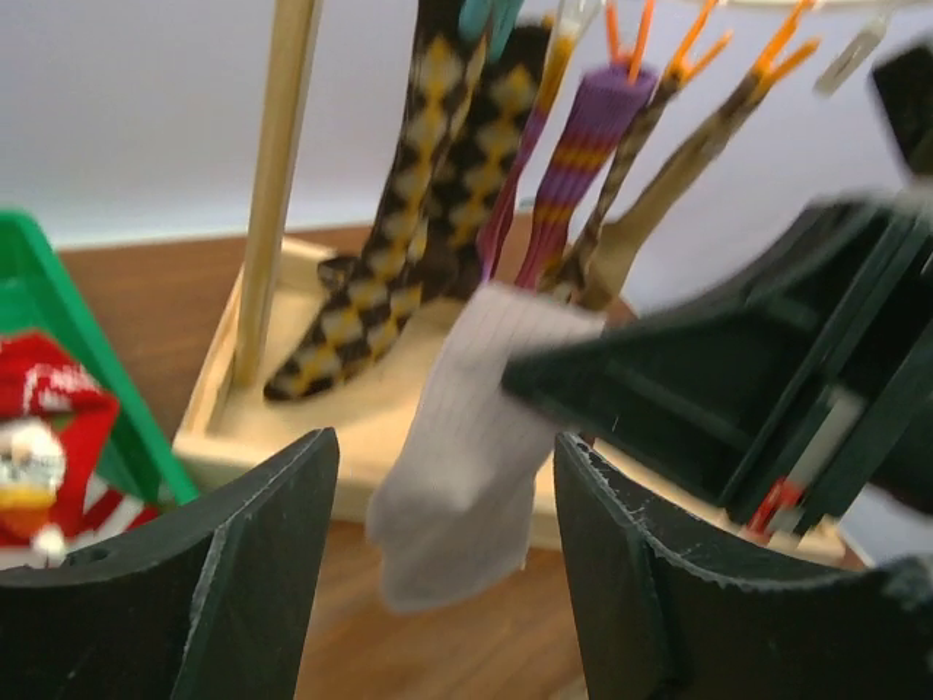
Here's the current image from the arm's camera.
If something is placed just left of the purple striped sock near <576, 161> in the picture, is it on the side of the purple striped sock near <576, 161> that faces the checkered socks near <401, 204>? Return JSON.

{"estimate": "yes"}

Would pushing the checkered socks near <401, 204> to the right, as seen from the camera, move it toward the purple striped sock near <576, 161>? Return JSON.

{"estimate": "yes"}

